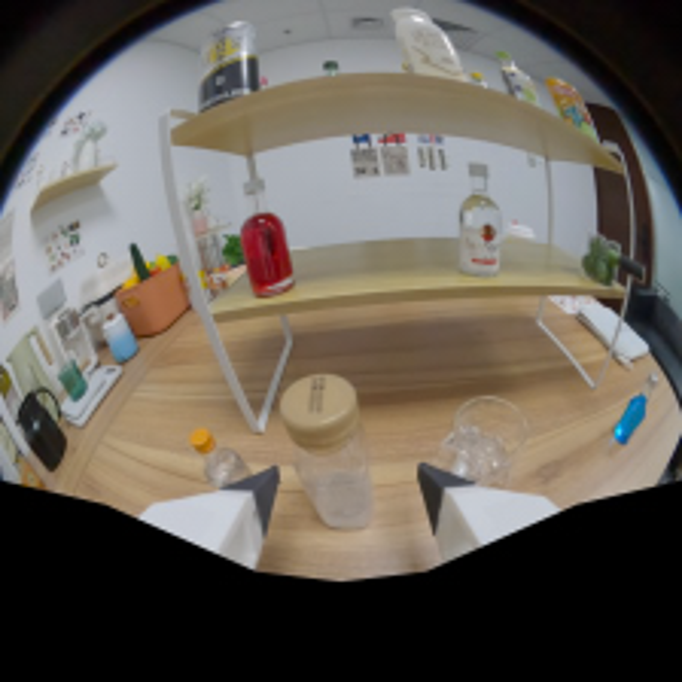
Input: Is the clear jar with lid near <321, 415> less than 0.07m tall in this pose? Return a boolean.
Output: False
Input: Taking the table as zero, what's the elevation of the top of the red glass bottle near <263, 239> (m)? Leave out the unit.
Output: 0.224
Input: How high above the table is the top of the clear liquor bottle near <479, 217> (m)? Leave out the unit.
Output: 0.250
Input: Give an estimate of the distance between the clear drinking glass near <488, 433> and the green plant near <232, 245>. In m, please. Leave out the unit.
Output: 1.412
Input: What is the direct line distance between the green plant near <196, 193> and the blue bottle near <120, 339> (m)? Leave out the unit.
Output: 0.994
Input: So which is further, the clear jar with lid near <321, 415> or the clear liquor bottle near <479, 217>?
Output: clear liquor bottle
